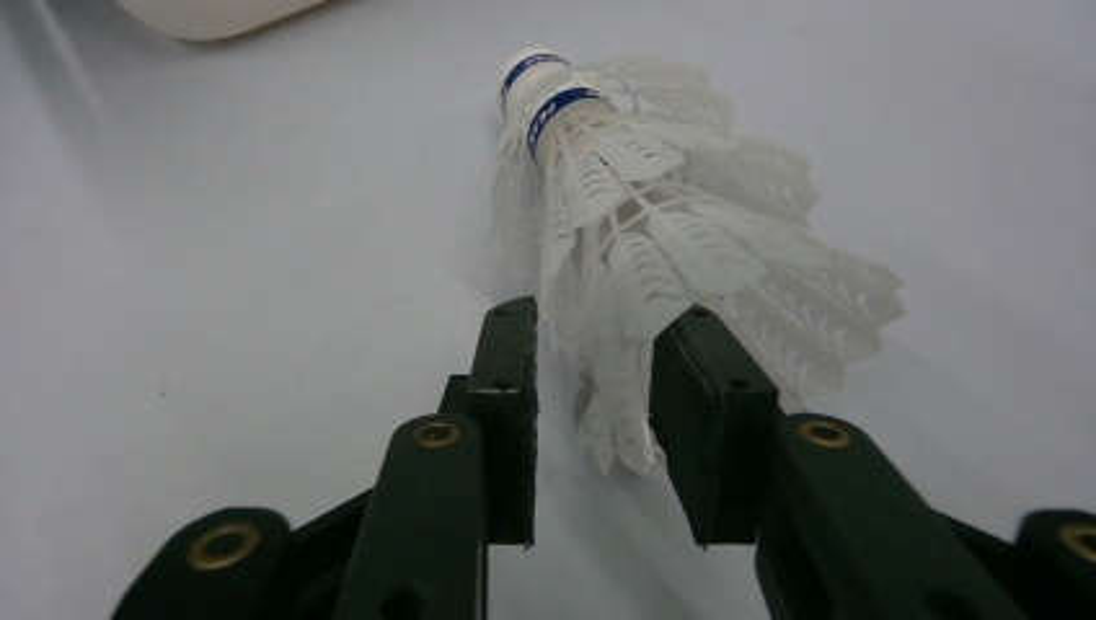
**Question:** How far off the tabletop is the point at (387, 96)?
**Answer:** about 0.0 centimetres

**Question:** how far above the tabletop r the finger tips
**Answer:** about 2.5 centimetres

